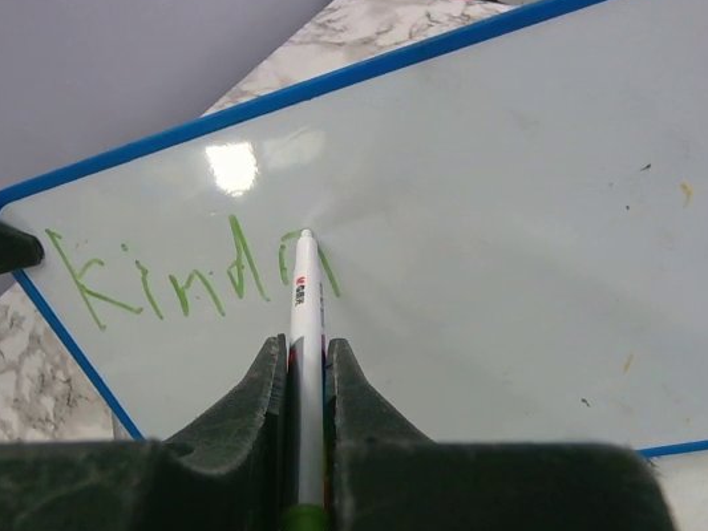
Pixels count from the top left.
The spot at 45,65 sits 510 millimetres from the camera.
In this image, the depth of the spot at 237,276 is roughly 215 millimetres.
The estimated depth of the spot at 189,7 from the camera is 584 millimetres.
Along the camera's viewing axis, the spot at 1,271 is 212 millimetres out.
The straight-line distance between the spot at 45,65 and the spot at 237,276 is 442 millimetres.
